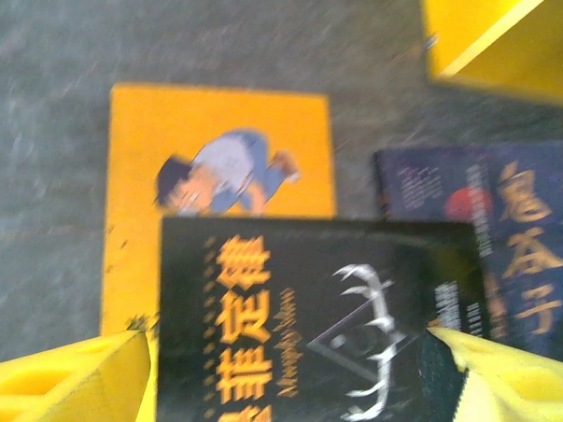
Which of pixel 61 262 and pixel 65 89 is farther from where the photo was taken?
pixel 65 89

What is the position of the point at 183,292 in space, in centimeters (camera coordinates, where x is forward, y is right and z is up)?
(19.6, -5.3, -4.4)

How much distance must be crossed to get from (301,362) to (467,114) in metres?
0.250

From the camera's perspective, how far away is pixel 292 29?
291mm

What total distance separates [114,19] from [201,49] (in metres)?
0.063

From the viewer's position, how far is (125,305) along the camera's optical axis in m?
0.204

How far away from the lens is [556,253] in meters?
0.277

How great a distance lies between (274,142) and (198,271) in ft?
0.330

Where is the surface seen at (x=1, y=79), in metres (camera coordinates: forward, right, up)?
(0.227, -0.176, 0.083)

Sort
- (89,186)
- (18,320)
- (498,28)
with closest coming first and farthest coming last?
(18,320) < (89,186) < (498,28)

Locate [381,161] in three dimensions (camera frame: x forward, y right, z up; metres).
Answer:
(0.271, 0.073, 0.036)

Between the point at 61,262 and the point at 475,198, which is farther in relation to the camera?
the point at 475,198

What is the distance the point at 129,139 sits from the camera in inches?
8.93

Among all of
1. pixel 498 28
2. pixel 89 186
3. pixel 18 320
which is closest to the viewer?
pixel 18 320

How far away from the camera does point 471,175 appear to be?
277 millimetres

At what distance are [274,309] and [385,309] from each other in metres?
0.069

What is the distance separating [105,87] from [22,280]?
0.432ft

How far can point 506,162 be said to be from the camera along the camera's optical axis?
28.1 cm

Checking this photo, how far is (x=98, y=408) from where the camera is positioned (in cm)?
7.2

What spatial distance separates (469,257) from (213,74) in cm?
21.8

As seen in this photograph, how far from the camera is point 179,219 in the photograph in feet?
0.664

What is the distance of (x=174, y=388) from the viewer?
187 millimetres
